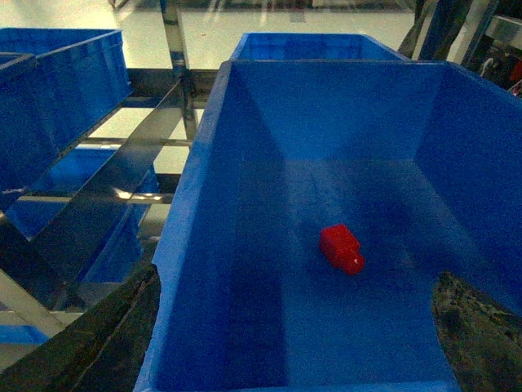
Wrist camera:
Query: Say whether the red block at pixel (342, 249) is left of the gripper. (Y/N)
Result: N.
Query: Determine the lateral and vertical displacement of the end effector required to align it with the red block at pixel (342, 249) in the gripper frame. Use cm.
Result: Right: 7.2 centimeters, then down: 15.8 centimeters.
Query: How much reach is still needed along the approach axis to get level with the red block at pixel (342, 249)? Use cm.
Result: About 21.7 centimeters.
